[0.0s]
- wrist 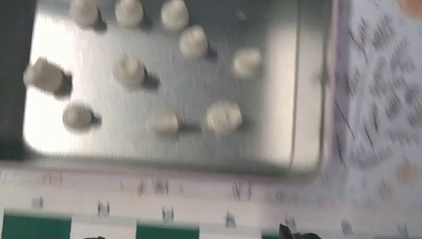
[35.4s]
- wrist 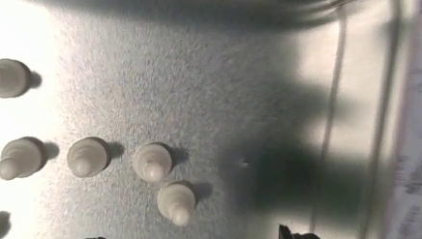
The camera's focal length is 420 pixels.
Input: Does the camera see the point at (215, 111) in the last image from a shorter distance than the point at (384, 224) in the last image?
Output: no
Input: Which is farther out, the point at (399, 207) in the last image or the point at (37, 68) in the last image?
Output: the point at (399, 207) in the last image
